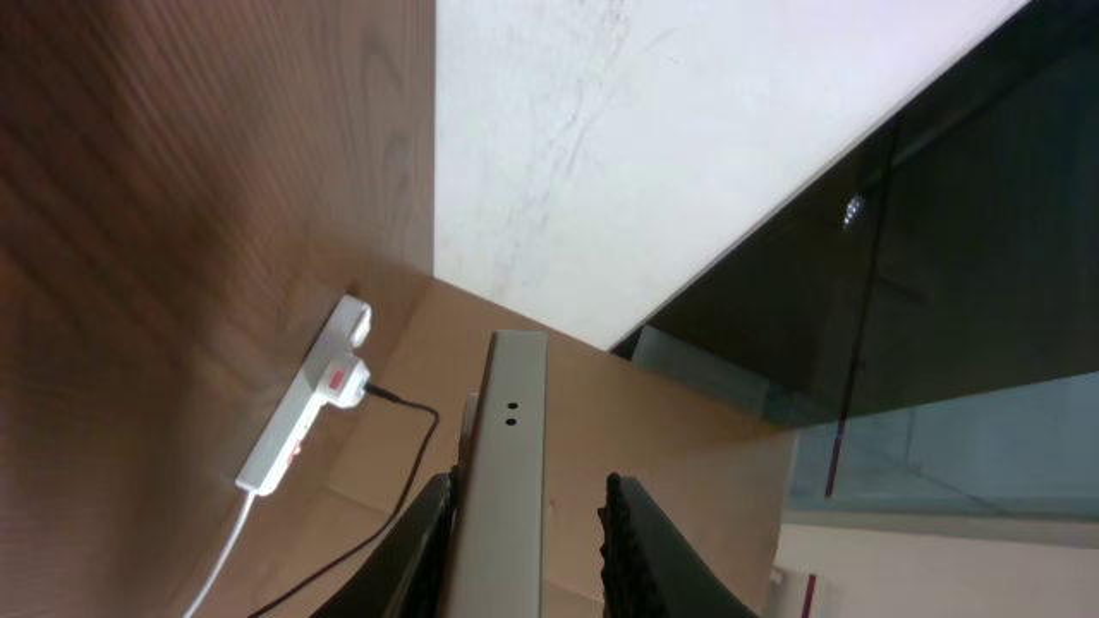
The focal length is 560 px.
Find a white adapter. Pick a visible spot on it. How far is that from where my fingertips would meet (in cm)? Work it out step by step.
Where the fingertips would meet: at (548, 506), depth: about 9.5 cm
White adapter: at (330, 380), depth: about 53.7 cm
Ahead = object depth - fingertip depth = 53.7 - 9.5 = 44.2 cm
Right of the fingertips: about -21.5 cm
Down from the fingertips: about 3.4 cm
Distance = sqrt(ahead^2 + right^2 + down^2) = sqrt(44.2^2 + (-21.5)^2 + 3.4^2) = 49.3 cm
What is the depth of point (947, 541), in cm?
159.6
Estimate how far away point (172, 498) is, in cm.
41.0
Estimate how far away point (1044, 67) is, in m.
0.374
